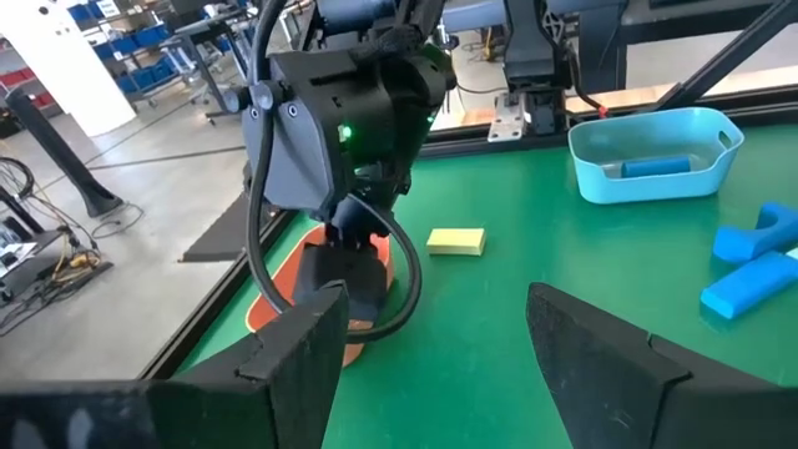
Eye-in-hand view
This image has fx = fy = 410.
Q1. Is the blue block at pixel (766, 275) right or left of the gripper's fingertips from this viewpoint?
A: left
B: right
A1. B: right

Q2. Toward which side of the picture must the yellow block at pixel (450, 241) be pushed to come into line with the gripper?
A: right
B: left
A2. B: left

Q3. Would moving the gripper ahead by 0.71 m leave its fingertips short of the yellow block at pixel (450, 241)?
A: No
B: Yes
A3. A: No

